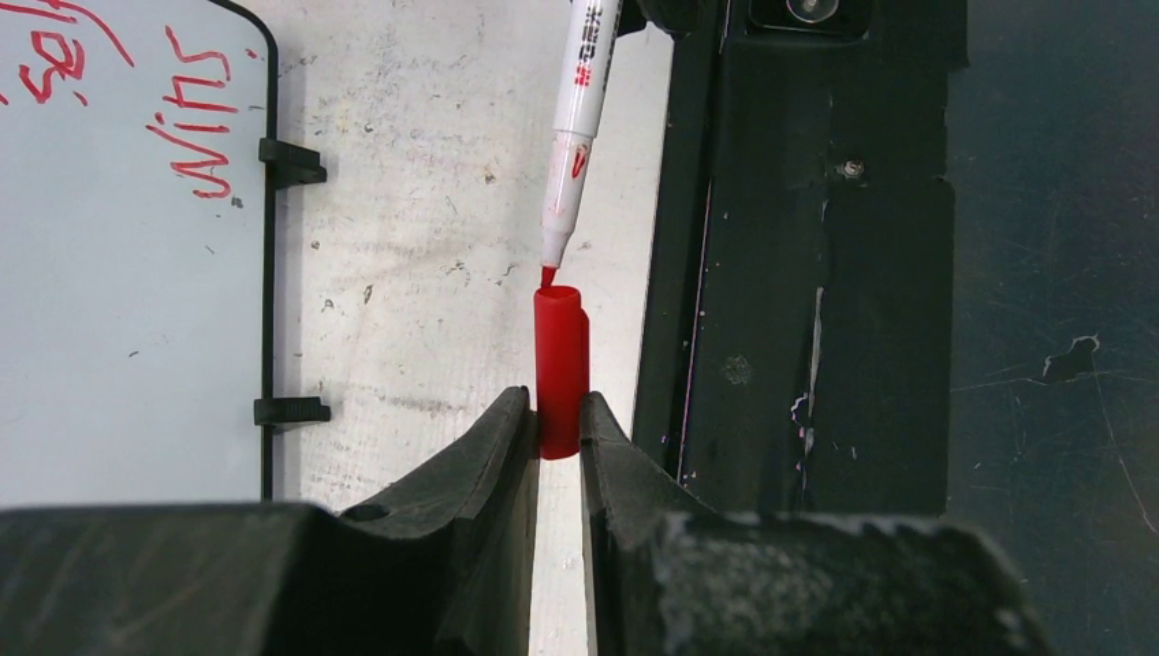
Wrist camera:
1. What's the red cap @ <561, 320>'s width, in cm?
Probably around 1.2 centimetres.
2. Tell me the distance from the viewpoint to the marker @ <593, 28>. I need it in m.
Close to 0.118 metres.
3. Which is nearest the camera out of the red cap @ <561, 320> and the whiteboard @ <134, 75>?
The red cap is nearer the lens.
